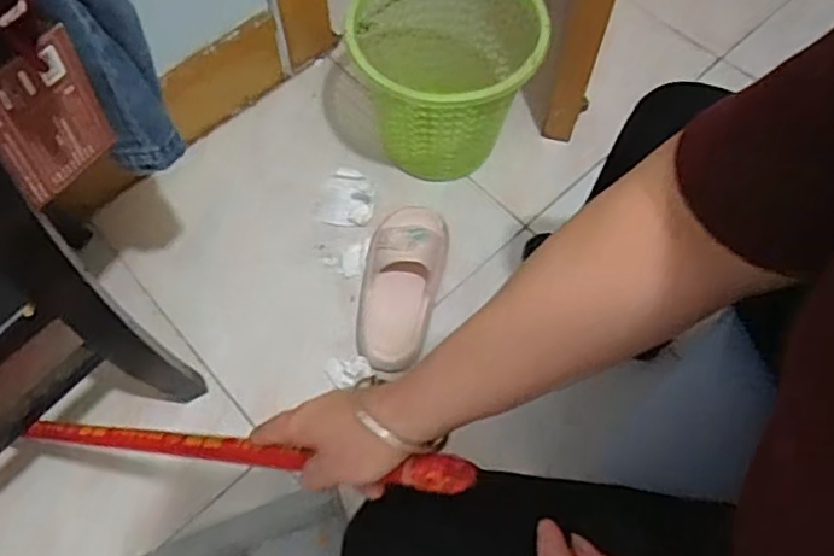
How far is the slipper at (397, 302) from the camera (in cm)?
104.3
